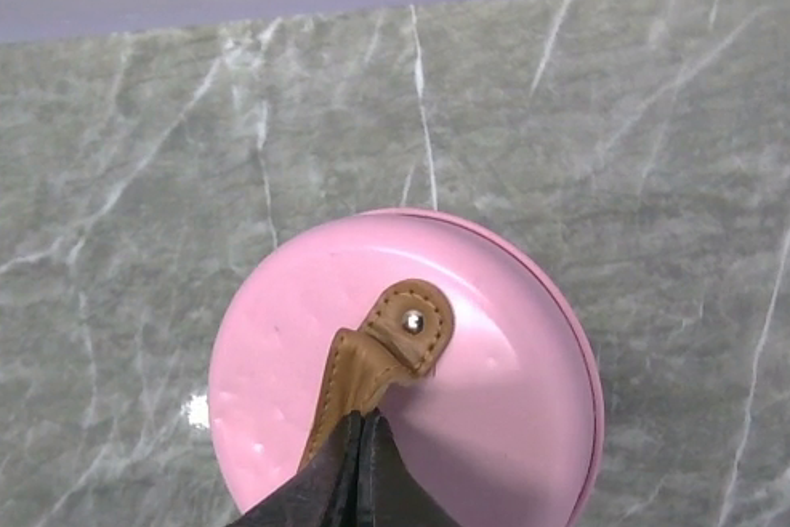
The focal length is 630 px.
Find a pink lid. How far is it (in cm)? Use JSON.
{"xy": [499, 433], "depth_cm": 14.1}
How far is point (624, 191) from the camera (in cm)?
33.9
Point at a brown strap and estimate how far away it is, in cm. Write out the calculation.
Pixel: (396, 348)
Edges: (335, 338), (383, 395)
Span in pixels = sqrt((383 - 335)^2 + (395 - 338)^2) = 75 px
Actual span: about 1.8 cm
Distance = focal length * actual span / span in pixels = 630 * 1.8 / 75 = 15.1 cm
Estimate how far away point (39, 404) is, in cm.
39.1
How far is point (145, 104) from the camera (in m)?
0.41
